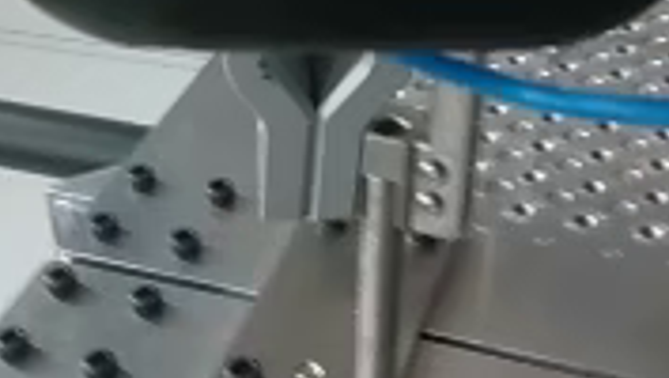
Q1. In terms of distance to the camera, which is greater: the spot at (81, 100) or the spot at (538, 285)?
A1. the spot at (81, 100)

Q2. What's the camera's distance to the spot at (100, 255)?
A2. 14.7 inches

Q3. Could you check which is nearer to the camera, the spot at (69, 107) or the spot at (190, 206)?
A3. the spot at (190, 206)

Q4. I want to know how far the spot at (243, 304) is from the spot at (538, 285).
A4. 3.6 inches

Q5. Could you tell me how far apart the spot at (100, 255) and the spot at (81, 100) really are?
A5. 55.9 inches

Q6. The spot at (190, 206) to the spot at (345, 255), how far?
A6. 2.4 inches

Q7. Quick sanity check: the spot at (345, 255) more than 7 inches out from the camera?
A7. yes

